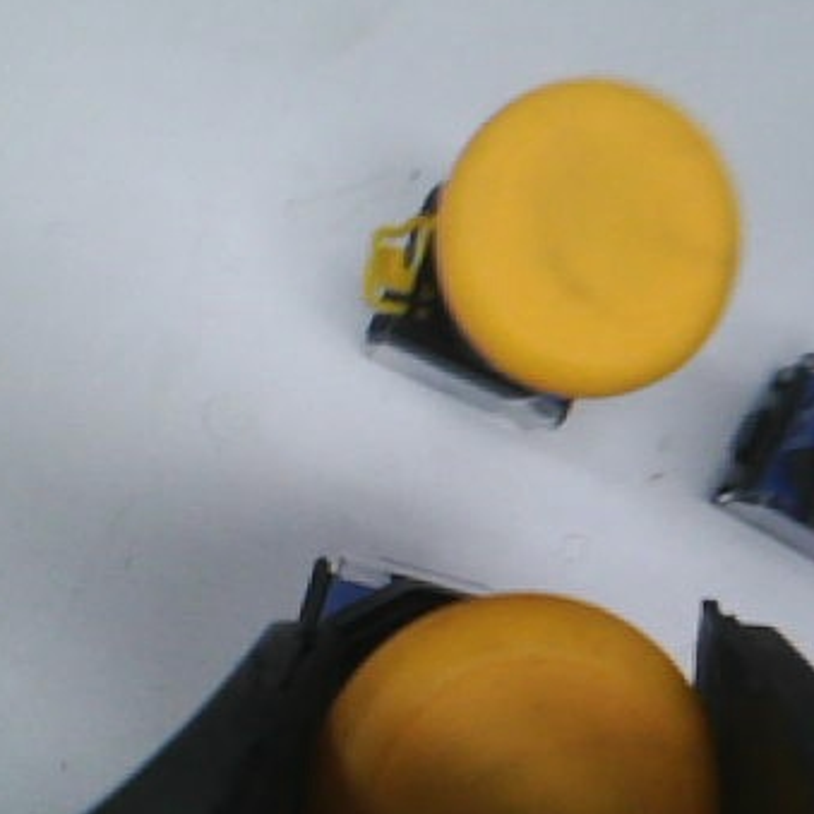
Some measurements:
Find the true width of the yellow button located at <587, 241>. I need it in millimetres. Leave out the unit.
38

